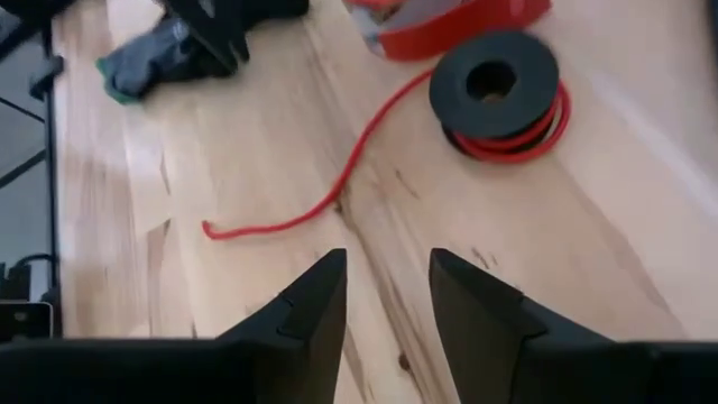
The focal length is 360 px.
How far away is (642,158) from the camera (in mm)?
190

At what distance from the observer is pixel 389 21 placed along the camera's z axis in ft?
0.74

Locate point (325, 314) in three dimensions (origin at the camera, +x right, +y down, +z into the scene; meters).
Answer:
(-0.006, 0.021, 0.065)

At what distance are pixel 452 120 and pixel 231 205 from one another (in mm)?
180

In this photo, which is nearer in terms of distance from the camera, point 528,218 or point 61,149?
point 528,218

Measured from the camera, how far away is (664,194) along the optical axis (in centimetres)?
18.2

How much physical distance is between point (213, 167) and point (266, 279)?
11.1cm

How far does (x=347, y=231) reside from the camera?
242mm

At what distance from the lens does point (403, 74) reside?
0.852 feet

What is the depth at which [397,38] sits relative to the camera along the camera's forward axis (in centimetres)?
23.4

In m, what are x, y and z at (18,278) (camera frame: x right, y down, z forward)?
(-0.297, 0.071, 0.315)

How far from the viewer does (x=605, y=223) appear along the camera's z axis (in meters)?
0.19

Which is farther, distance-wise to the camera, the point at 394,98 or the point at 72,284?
the point at 72,284

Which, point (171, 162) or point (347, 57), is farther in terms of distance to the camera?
point (171, 162)

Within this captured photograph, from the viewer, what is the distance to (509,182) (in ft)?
0.70

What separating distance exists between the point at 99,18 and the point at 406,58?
1.383 feet

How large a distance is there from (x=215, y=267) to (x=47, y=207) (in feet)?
0.80

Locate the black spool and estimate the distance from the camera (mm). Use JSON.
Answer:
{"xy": [493, 77], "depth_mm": 208}
